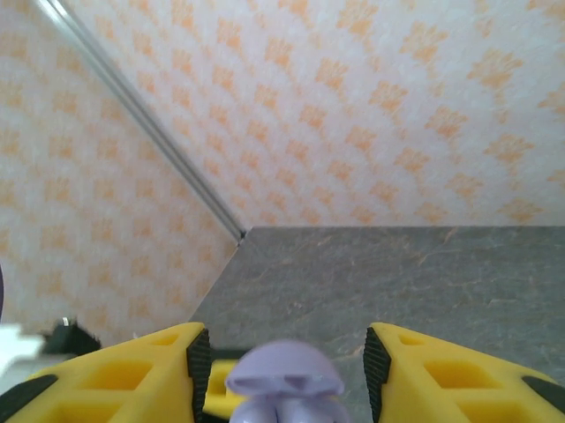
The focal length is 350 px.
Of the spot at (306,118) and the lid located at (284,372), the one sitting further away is the spot at (306,118).
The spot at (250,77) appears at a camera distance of 24.5 inches.
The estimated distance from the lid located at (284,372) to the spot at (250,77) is 22.9 inches.
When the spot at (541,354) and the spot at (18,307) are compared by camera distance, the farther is the spot at (18,307).
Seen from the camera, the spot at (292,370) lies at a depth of 5.0 inches.
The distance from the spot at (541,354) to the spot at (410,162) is 12.9 inches.
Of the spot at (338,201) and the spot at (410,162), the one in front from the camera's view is the spot at (410,162).
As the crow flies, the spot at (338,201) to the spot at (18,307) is 26.1 inches.
